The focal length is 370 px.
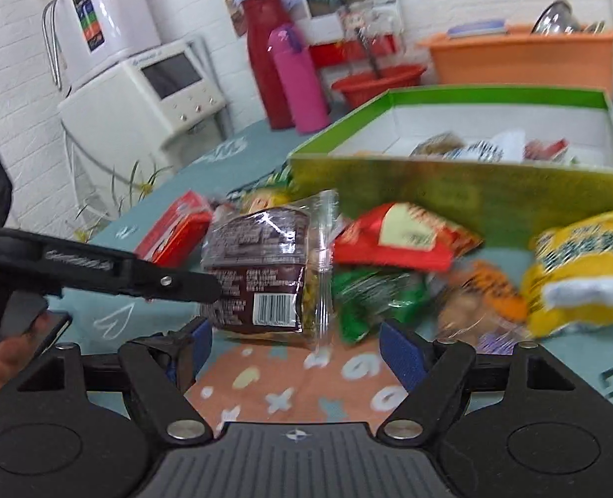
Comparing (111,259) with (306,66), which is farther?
(306,66)

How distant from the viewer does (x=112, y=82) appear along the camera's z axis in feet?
2.330

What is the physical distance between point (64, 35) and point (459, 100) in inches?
38.25

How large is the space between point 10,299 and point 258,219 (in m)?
0.163

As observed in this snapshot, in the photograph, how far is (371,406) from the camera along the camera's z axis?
177 millimetres

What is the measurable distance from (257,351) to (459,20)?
0.691 meters

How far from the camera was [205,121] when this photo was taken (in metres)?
0.875

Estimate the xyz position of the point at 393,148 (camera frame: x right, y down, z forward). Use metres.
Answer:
(0.111, -0.127, 0.448)

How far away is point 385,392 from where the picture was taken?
0.594 feet

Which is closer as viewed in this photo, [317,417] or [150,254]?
[317,417]

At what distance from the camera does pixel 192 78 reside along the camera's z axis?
0.809 metres

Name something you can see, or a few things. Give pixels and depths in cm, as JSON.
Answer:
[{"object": "yellow bag", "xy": [603, 272], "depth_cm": 13.4}, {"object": "green pack", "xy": [370, 297], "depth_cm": 20.6}]

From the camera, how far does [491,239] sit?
24.1cm

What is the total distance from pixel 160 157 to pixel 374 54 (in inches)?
20.55

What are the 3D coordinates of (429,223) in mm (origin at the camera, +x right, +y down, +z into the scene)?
(71, -14, 205)

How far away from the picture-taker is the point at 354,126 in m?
0.392

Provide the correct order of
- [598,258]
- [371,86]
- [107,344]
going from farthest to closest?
1. [371,86]
2. [107,344]
3. [598,258]

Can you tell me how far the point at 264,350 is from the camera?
9.21 inches
